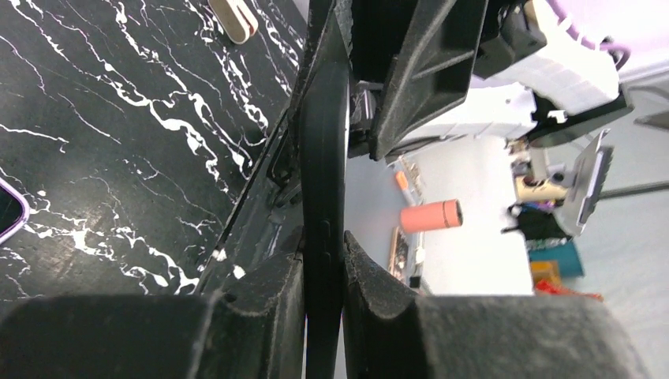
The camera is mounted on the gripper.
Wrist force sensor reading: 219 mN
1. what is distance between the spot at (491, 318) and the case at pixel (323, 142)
about 64 mm
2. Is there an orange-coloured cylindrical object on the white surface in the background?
Yes, an orange-coloured cylinder is lying on the white surface.
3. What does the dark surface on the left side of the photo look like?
It is a black, marble-patterned surface with white veins.
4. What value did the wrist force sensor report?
219 mN
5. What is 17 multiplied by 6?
It is 102.
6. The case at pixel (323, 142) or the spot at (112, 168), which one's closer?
the case at pixel (323, 142)
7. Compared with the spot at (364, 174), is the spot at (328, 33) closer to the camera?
yes
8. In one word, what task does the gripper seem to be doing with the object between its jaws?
Grasping
